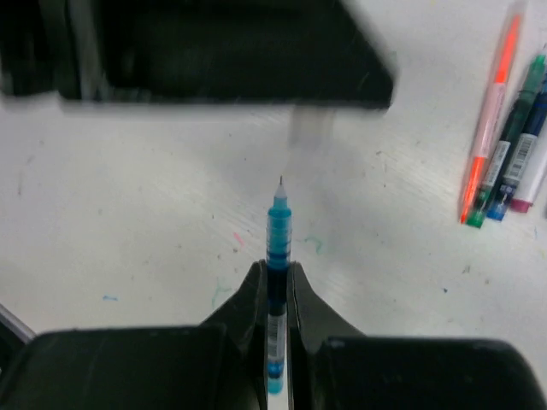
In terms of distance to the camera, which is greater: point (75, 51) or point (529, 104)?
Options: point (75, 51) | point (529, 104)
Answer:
point (529, 104)
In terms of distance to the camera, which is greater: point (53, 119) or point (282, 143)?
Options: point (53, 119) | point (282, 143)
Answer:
point (53, 119)
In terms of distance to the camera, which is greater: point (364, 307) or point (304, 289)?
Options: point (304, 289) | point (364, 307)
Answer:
point (364, 307)
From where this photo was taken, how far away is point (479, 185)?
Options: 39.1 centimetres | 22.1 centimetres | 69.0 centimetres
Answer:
22.1 centimetres
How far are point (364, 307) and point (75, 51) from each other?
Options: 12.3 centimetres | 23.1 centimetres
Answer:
23.1 centimetres
